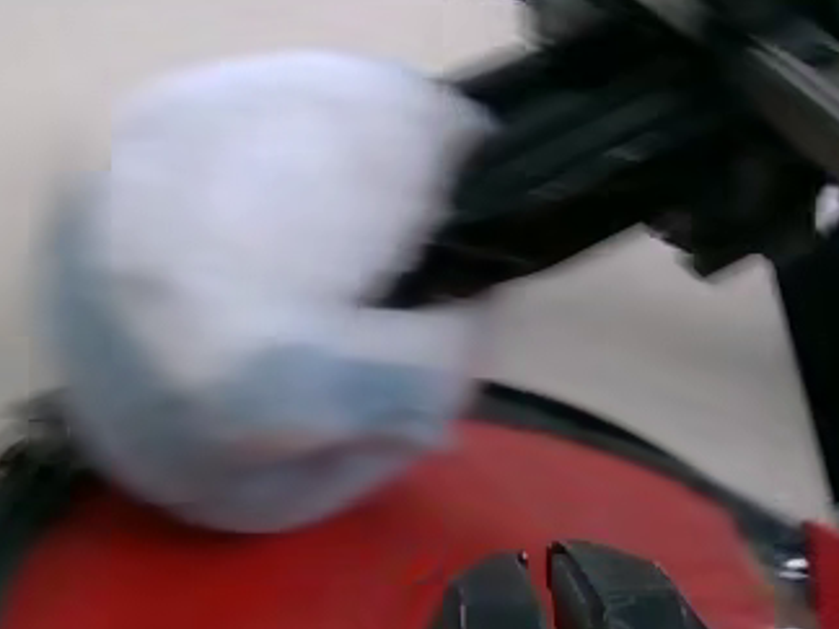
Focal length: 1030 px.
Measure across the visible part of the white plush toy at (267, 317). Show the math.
True span ~ 7.4 cm
Endpoints: (262, 532), (274, 58)
Apparent span = sqrt((274 - 262)**2 + (532 - 58)**2) = 474 px
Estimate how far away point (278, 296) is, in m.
0.140
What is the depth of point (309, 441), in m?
0.146
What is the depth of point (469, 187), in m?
0.154
